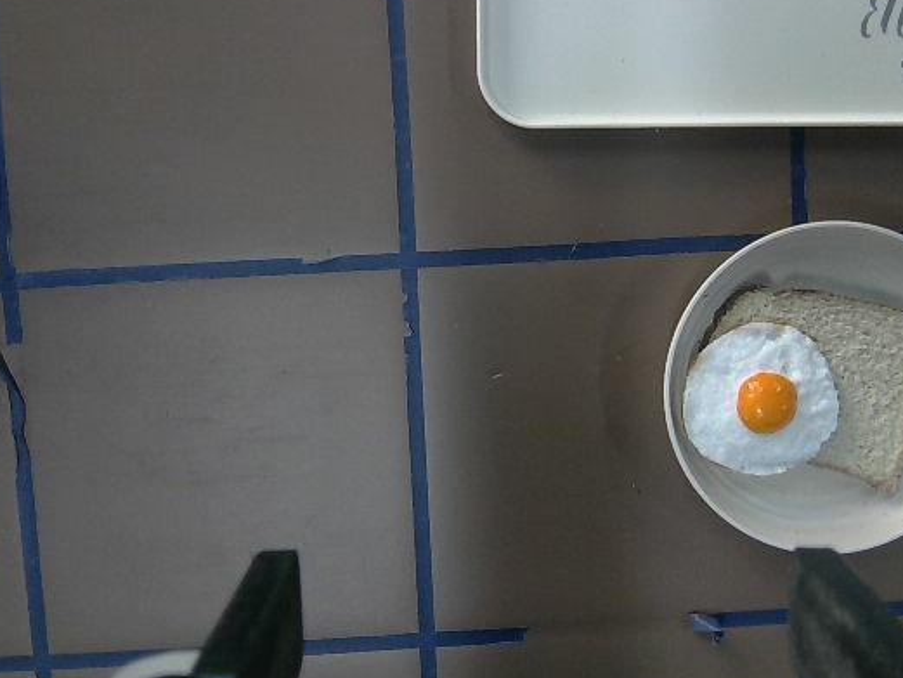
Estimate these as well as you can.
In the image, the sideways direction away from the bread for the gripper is left.
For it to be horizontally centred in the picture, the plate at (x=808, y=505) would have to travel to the left.
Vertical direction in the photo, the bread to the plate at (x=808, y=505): down.
